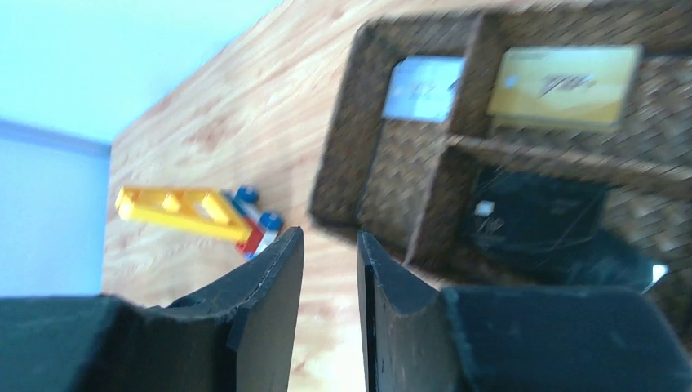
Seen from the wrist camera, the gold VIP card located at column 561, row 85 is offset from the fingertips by 16.6cm to the right.
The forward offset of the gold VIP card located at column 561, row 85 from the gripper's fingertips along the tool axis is 14.3cm.
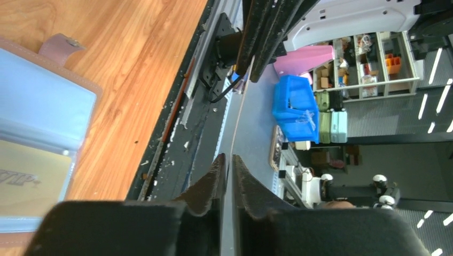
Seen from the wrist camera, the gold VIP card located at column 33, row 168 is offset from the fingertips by 16.4cm to the left.
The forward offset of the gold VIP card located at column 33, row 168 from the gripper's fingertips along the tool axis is 1.5cm.
